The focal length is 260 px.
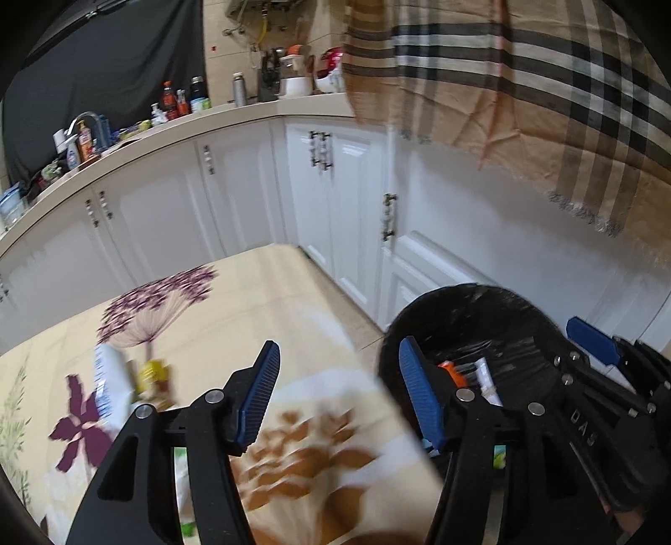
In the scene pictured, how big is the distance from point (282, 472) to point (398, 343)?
8.31 inches

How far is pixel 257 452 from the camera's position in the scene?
12.7 cm

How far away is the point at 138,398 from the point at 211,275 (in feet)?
0.52

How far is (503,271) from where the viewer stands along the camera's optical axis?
0.37m

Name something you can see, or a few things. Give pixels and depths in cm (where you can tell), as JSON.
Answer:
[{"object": "cream floral-print tabletop", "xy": [235, 318], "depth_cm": 21.2}, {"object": "white wrapper", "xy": [109, 379]}, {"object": "cluttered counter", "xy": [125, 130]}, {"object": "small yellow packet", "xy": [153, 372], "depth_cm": 14.9}, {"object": "black plastic bag", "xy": [482, 302], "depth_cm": 33.2}, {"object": "beige plaid cloth", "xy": [524, 105], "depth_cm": 18.4}]

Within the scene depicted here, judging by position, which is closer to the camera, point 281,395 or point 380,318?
point 281,395

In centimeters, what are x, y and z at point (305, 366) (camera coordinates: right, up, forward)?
(-2.4, -6.0, 17.5)

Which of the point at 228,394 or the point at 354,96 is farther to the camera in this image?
the point at 354,96

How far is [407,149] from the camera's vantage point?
0.45m

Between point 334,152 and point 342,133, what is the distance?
74 mm

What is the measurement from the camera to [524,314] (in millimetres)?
299

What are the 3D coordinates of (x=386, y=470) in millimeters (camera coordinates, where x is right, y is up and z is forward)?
(27, -109, 117)

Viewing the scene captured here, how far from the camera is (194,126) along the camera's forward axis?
0.66m

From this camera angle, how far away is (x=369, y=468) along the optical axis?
11.9cm

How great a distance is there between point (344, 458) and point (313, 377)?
0.06 m

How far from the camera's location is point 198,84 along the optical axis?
36.94 inches

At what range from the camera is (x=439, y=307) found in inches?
13.32

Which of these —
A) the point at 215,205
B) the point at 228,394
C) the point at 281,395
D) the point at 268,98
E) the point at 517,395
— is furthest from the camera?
the point at 268,98
